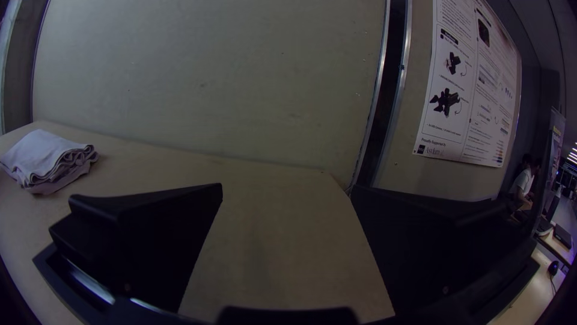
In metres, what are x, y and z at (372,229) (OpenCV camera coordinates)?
(0.038, 0.041, 0.081)

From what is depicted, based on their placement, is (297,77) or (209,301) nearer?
(209,301)

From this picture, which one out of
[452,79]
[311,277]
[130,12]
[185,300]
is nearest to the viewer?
[185,300]

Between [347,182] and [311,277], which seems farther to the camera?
[347,182]

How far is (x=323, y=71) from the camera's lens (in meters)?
0.550

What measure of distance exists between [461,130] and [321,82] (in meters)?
0.692

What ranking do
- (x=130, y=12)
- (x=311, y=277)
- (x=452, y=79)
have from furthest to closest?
(x=452, y=79) > (x=130, y=12) > (x=311, y=277)

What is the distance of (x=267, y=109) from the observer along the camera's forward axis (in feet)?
1.808

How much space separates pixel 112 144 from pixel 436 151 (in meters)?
1.110

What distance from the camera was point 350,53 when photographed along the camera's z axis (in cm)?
54.9

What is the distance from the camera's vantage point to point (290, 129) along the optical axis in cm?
57.3

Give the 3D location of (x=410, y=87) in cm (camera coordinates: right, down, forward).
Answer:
(41.2, -16.7, 58.9)

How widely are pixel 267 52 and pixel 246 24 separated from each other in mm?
101

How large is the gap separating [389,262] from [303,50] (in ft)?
1.793

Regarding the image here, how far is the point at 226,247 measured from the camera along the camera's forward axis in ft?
0.778

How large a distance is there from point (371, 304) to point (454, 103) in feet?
2.626

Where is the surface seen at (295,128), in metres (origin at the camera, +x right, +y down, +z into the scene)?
(0.022, -0.025, 0.574)

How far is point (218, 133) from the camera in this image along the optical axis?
544 mm

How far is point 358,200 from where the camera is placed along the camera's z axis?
0.097m

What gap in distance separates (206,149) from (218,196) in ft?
1.597

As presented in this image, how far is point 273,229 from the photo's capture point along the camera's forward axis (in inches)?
11.81

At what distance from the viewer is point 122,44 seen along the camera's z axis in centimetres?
43.5
